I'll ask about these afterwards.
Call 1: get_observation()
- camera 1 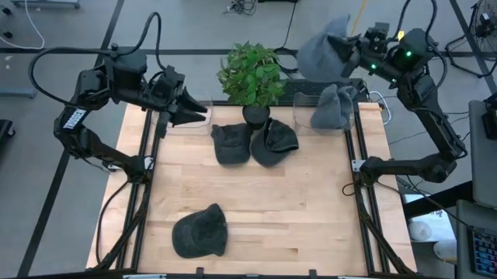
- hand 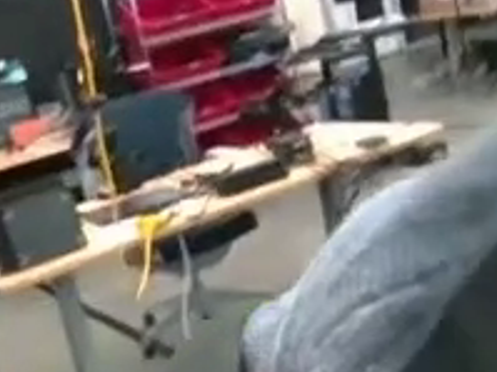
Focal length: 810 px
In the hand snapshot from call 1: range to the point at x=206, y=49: 5.13 m
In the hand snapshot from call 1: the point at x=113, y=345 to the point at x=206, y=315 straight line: 0.48 m
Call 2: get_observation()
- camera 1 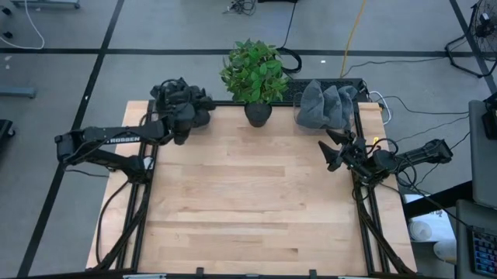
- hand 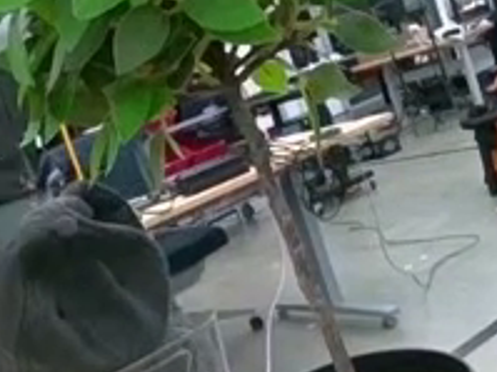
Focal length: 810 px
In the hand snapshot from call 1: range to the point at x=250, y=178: 3.07 m
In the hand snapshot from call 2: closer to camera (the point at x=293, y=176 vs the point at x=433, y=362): The point at x=433, y=362
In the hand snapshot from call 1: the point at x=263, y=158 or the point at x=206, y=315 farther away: The point at x=206, y=315
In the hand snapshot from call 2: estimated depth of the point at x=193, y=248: 3.63 m
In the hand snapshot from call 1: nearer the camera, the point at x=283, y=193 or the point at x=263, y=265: The point at x=283, y=193
